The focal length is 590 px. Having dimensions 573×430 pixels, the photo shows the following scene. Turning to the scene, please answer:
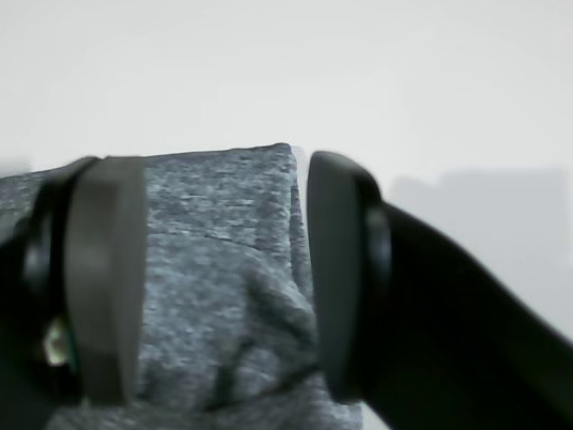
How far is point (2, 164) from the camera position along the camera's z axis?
0.255 meters

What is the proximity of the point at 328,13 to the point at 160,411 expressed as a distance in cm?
18.4

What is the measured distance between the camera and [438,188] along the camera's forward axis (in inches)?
9.25

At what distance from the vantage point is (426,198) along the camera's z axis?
0.234m

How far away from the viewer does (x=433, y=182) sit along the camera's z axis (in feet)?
0.775

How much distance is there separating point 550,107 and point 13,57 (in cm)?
24.0

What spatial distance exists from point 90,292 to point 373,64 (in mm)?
199

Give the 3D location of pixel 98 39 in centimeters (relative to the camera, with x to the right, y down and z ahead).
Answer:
(-9.0, -8.4, 27.0)

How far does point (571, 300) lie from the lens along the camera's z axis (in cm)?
21.9

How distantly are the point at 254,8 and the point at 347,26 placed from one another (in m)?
0.044

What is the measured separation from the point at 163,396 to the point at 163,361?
0.042 feet

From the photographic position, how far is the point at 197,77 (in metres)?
0.259

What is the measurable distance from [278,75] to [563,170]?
118mm

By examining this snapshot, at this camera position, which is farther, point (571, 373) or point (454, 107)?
point (454, 107)

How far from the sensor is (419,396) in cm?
8.1

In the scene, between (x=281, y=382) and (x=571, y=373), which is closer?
(x=571, y=373)

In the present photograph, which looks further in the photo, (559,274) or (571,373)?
(559,274)

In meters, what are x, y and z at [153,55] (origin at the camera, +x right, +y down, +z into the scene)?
(-0.062, -0.074, 0.265)

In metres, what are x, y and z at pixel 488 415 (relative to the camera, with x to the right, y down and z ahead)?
(0.021, 0.022, 0.066)

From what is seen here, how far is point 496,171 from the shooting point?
23.6cm

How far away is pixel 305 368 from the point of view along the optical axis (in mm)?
218
